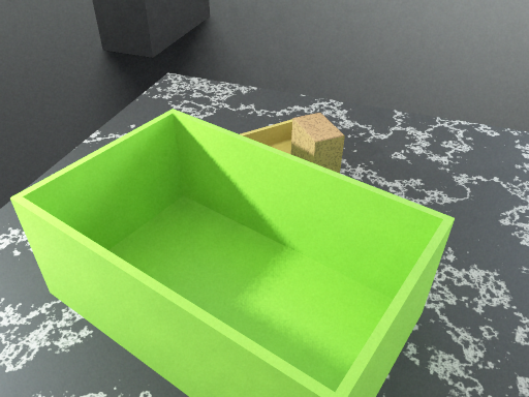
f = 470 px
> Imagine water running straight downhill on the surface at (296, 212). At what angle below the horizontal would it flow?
90 deg
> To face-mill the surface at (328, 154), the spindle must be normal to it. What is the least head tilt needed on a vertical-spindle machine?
90 deg
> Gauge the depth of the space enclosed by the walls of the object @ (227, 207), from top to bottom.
117 mm
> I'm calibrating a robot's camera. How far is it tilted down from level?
39 deg
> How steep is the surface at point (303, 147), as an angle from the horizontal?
90 deg
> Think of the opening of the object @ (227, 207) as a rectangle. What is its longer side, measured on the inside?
304 mm
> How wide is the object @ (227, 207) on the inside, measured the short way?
184 mm
